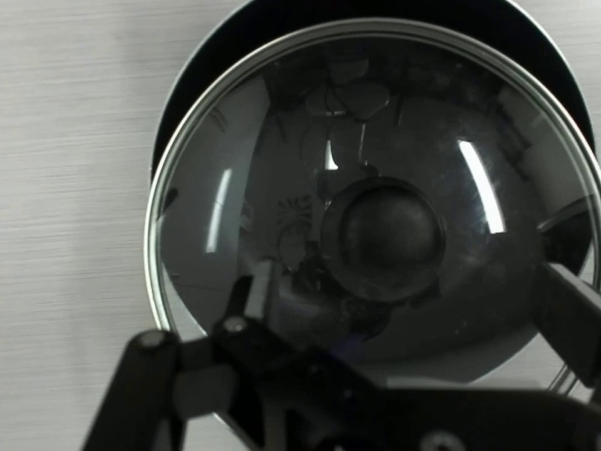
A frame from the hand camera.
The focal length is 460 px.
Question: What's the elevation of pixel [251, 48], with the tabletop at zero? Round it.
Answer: 10 cm

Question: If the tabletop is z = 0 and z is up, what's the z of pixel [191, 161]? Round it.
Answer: 10 cm

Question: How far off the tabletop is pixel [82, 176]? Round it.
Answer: 0 cm

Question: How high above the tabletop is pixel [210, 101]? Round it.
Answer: 10 cm

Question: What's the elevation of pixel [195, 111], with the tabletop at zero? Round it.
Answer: 10 cm

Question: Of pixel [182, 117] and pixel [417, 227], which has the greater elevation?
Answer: pixel [417, 227]

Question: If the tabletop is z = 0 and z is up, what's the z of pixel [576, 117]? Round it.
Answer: 11 cm

